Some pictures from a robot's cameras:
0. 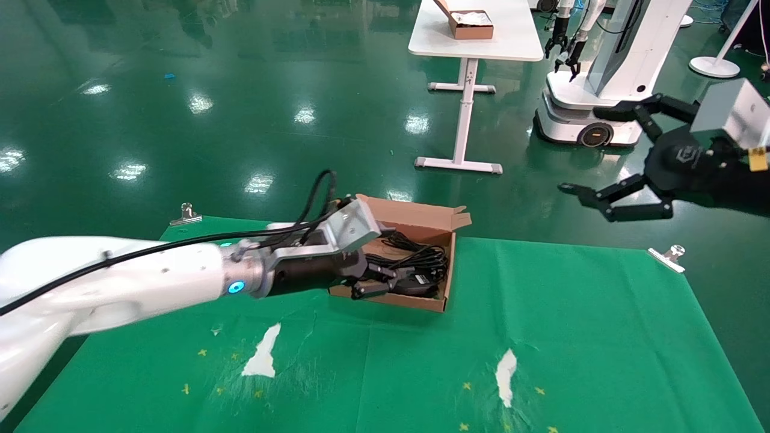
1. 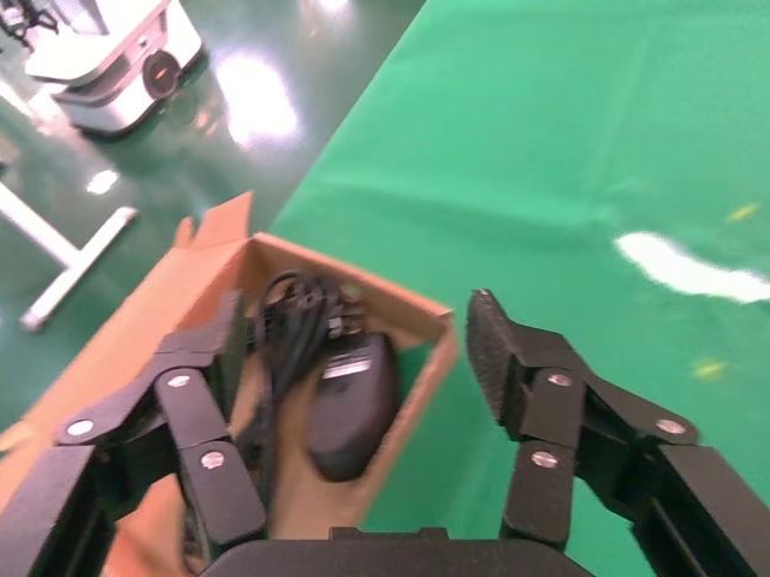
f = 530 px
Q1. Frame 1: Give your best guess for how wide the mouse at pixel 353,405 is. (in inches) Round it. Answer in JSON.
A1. {"result_in": 2}

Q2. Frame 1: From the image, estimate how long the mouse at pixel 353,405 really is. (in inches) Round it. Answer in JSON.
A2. {"result_in": 4}

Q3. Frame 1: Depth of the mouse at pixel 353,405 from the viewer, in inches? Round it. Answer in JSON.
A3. {"result_in": 13}

